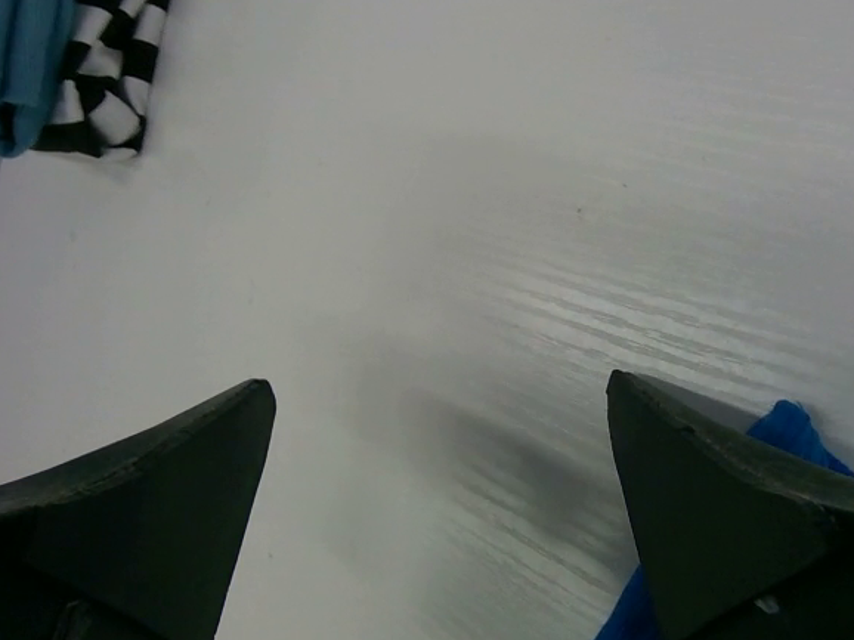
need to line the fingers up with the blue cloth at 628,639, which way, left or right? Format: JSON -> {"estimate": "right"}
